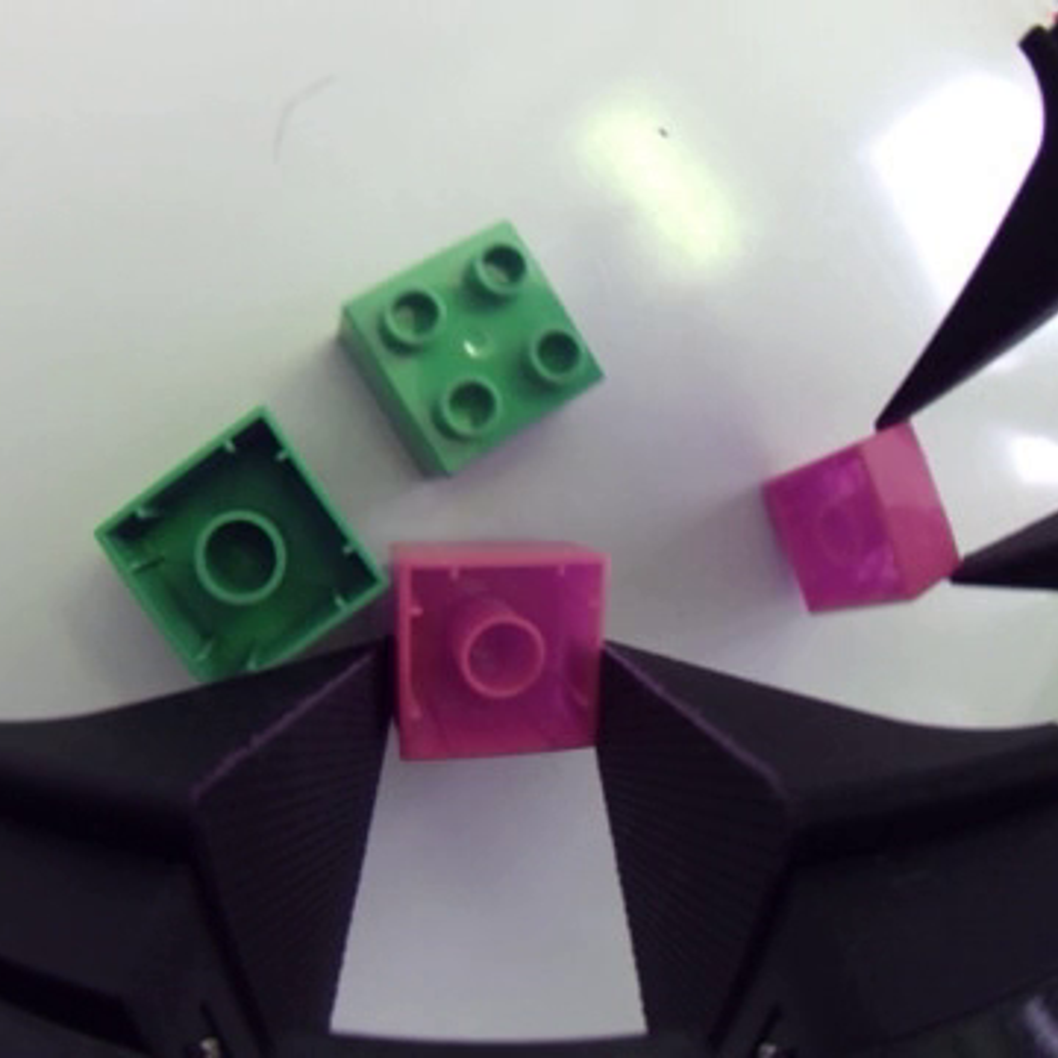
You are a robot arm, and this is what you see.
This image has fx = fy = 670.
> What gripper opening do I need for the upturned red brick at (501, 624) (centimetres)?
I'd put it at 3.0 cm.
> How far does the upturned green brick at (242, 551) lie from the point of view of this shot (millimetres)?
Close to 91 mm.
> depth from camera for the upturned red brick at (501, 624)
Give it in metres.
Approximately 0.093 m.
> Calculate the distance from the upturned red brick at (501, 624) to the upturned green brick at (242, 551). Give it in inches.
Around 1.5 in.
